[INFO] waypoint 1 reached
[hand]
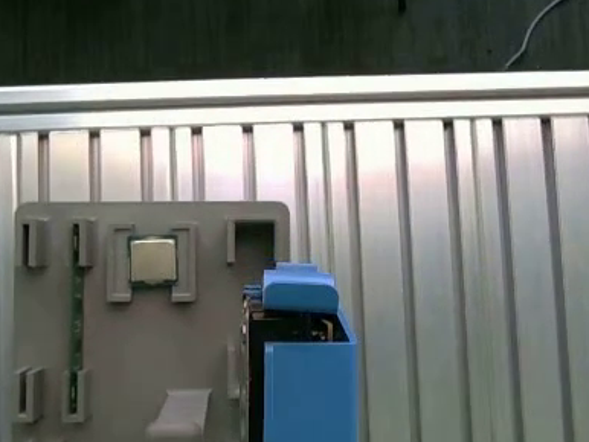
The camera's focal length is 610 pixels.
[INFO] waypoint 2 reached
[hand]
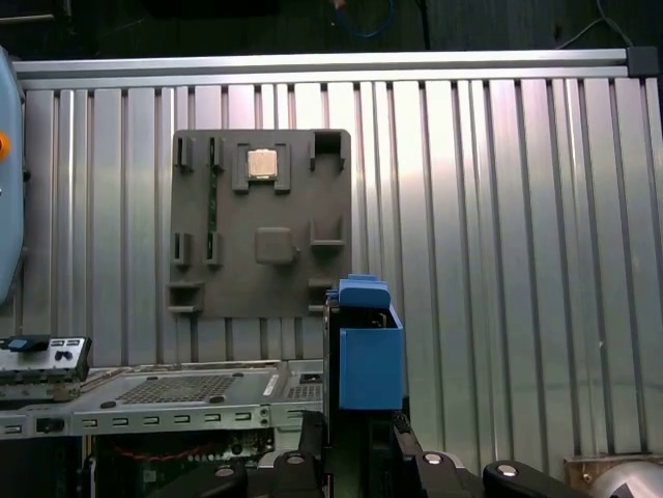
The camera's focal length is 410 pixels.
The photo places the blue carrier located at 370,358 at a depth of 12.8 cm.
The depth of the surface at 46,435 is 28.9 cm.
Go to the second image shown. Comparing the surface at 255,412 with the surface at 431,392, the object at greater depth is the surface at 431,392.
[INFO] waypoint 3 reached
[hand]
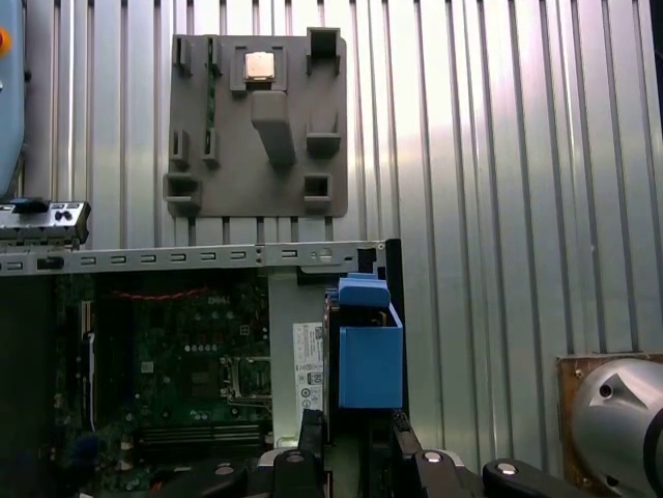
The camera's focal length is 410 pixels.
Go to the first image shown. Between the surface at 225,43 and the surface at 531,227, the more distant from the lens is the surface at 225,43.
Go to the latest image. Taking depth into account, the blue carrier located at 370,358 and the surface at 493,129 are 44.4 cm apart.
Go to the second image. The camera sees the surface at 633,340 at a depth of 47.6 cm.
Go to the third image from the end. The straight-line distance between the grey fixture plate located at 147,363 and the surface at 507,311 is 27.7 cm.
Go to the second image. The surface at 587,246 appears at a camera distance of 48.2 cm.
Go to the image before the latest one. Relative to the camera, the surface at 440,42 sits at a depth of 133.0 cm.
